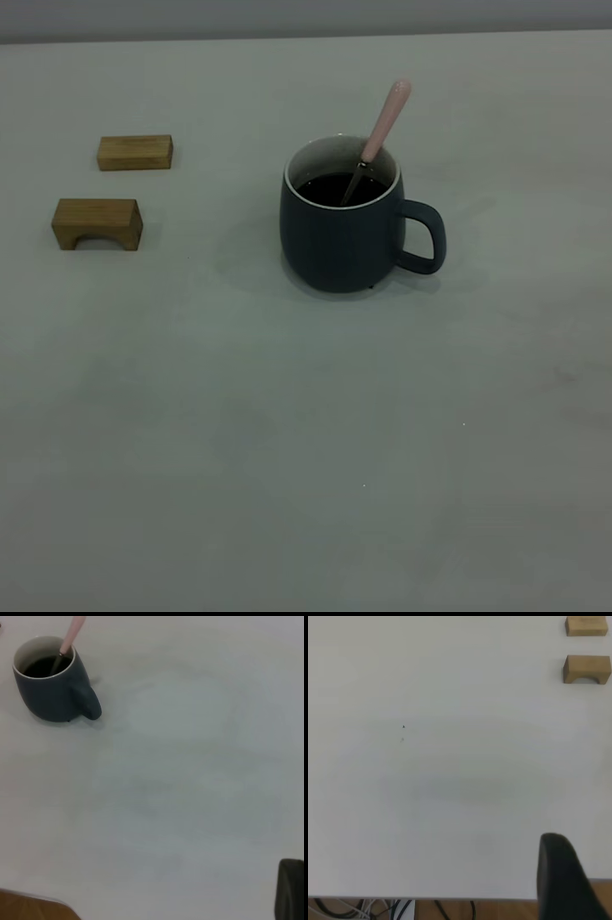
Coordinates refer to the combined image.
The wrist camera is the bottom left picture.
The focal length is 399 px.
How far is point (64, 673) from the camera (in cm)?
51.0
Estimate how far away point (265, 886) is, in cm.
46.9
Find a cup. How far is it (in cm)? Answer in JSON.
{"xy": [51, 692], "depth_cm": 51.8}
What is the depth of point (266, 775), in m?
0.546
